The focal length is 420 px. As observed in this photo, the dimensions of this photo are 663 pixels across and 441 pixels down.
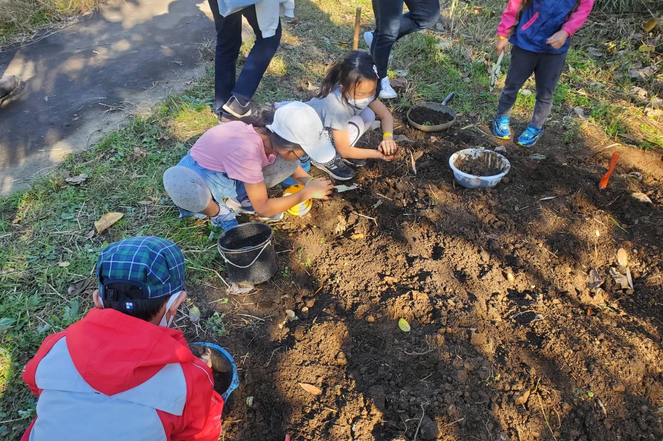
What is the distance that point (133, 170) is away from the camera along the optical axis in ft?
12.0

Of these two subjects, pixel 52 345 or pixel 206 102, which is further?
pixel 206 102

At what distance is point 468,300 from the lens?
104 inches

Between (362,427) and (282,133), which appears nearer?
(362,427)

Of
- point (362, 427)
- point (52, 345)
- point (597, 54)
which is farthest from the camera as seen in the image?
point (597, 54)

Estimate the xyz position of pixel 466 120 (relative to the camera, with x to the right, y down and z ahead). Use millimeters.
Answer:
(1395, -1039, 4301)

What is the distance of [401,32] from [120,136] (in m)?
2.98

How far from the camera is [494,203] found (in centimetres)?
325

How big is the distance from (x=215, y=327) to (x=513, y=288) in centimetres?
194

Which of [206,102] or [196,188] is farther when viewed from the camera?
[206,102]

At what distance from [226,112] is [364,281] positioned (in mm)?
2345

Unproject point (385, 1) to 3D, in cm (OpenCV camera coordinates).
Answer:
(49, -201, 381)

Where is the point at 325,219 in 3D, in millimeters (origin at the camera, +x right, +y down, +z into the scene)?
(-46, -9, 3277)

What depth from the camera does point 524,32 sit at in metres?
3.49

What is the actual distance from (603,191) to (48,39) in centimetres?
654

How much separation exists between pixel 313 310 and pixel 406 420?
0.88 m

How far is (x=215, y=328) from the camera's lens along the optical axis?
8.41 ft

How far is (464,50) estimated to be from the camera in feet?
17.1

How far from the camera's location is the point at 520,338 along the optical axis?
245 cm

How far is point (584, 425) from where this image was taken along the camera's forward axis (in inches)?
82.6

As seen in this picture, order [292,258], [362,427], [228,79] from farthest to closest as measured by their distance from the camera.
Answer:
1. [228,79]
2. [292,258]
3. [362,427]

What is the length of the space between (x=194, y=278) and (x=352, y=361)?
123 centimetres

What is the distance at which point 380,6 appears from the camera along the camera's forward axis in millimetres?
3873
